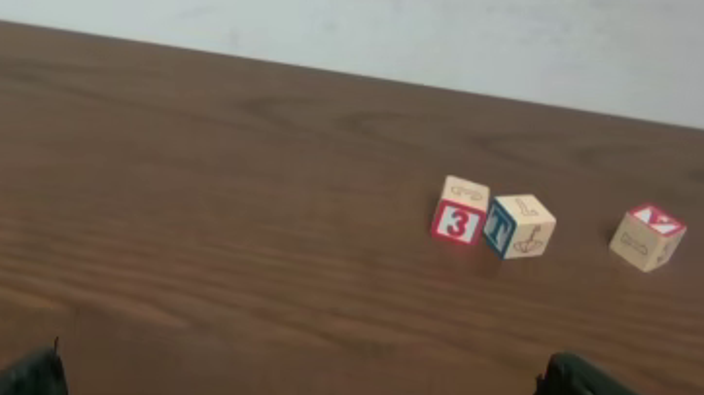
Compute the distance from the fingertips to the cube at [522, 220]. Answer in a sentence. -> The Euclidean distance from the gripper fingertips to the cube at [522, 220] is 0.322 metres.
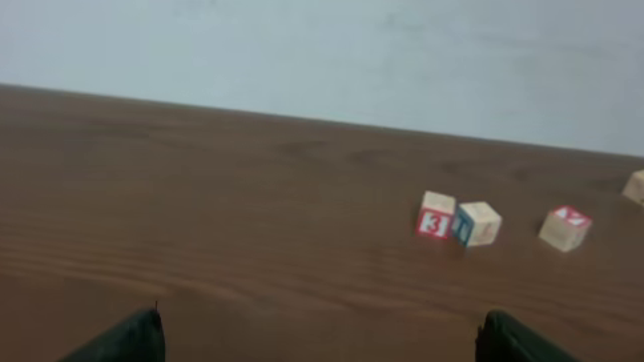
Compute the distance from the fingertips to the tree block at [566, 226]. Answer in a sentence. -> The Euclidean distance from the gripper fingertips to the tree block at [566, 226] is 0.386 metres.
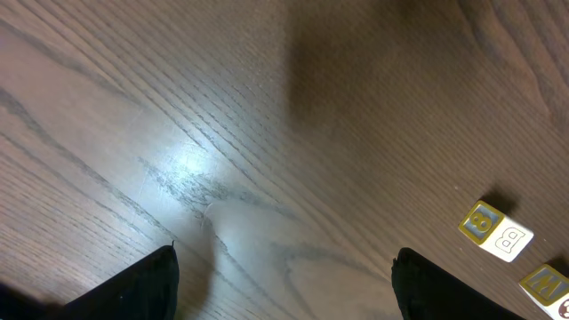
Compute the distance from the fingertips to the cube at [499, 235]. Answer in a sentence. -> The Euclidean distance from the gripper fingertips to the cube at [499, 235] is 0.195 metres.
